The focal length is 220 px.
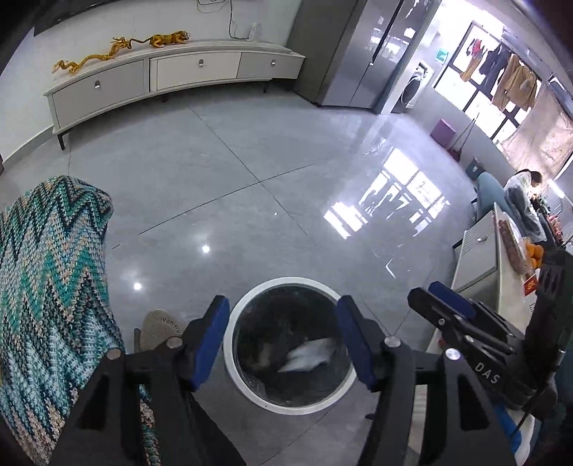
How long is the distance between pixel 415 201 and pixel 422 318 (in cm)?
78.3

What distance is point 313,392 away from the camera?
34.4 cm

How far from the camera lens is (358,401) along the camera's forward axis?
0.53 m

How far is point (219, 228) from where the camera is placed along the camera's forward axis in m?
0.72

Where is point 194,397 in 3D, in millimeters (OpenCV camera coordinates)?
(-231, 406, 432)

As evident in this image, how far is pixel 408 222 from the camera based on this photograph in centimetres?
106.1

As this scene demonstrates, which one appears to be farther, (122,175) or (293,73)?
(293,73)

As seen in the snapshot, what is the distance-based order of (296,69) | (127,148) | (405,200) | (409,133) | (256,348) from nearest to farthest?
(256,348)
(127,148)
(405,200)
(296,69)
(409,133)

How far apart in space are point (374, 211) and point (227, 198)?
0.69 meters

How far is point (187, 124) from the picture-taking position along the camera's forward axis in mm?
1007

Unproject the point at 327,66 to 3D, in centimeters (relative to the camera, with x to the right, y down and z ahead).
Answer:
(33.8, -132.8, 124.8)

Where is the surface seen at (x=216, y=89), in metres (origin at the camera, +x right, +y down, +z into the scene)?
(-0.515, -1.169, 1.332)

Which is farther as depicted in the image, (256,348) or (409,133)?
(409,133)

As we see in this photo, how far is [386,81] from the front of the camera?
5.354 feet

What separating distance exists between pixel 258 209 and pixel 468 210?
2051mm

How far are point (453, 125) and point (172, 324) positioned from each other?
151.62 inches

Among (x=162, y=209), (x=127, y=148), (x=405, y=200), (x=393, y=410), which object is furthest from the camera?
(x=405, y=200)

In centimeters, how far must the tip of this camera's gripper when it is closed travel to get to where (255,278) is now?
55.0

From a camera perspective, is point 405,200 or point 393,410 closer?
point 393,410

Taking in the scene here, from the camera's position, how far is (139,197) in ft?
2.28

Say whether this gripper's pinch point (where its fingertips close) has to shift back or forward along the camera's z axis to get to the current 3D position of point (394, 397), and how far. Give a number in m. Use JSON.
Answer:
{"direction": "back", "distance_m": 0.081}

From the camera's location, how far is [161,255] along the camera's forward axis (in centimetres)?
61.4

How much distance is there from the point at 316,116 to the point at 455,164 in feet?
7.74

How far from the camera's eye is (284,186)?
91.9 centimetres

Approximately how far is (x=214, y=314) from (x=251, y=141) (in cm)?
110.2

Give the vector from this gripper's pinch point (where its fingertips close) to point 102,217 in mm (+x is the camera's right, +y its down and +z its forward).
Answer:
(-196, -61, 48)

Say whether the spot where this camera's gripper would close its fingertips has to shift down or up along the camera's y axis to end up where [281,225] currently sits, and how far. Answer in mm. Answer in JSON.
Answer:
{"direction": "up", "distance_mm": 95}
